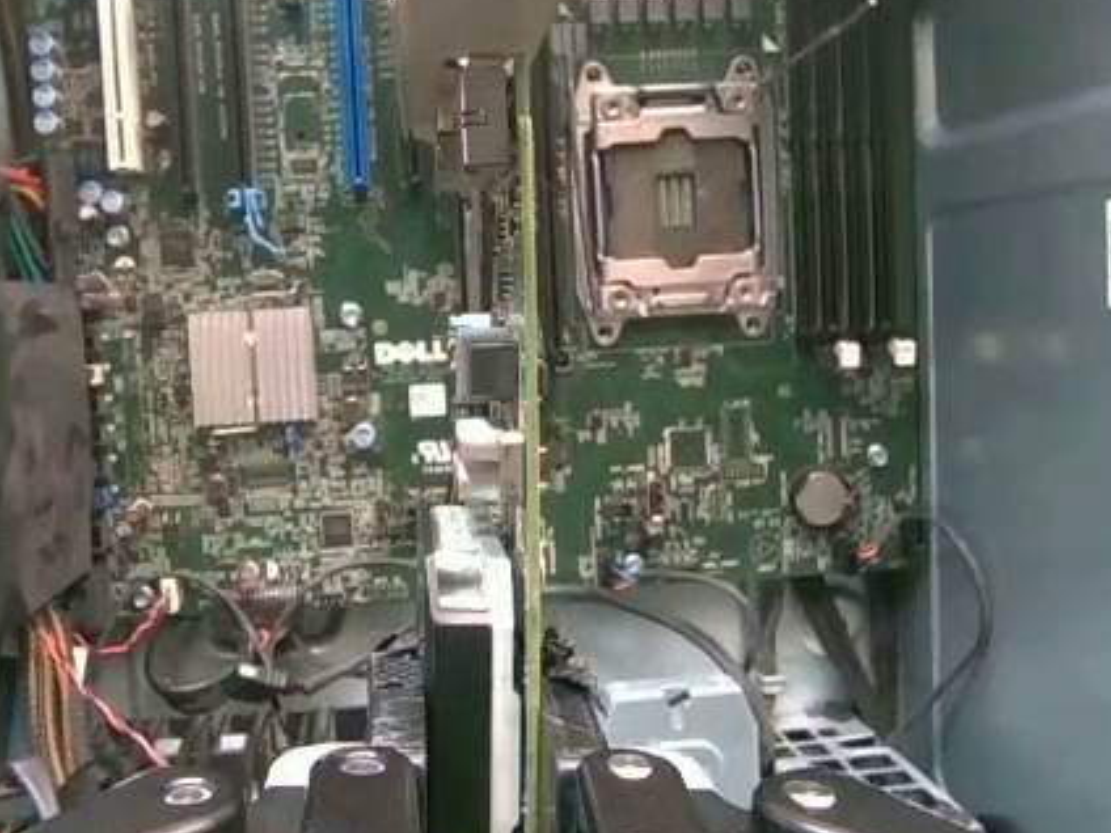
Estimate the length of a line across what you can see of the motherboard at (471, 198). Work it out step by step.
True size ≈ 31.1 cm
Edges: (57, 234), (911, 161)
Size in pixels = √((911 − 57)² + (234 − 161)²) = 857 px
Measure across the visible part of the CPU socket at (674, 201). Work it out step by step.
True size ≈ 8.3 cm
Edges: (669, 89), (681, 316)
Size in pixels = √((681 − 669)² + (316 − 89)²) = 227 px
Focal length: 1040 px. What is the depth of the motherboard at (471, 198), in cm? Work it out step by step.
Distance from the camera = focal length × true size ÷ size in pixels = 1040 × 31.1 ÷ 857 = 37.7 cm
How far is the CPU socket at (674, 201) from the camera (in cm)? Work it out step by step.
Distance from the camera = focal length × true size ÷ size in pixels = 1040 × 8.3 ÷ 227 = 38.0 cm
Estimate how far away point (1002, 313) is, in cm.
33.6
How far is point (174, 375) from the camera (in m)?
0.38
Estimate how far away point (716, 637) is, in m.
0.40
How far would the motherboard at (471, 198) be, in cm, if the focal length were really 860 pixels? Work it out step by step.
Distance from the camera = focal length × true size ÷ size in pixels = 860 × 31.1 ÷ 857 = 31.2 cm
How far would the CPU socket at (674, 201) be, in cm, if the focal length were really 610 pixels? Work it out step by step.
Distance from the camera = focal length × true size ÷ size in pixels = 610 × 8.3 ÷ 227 = 22.3 cm
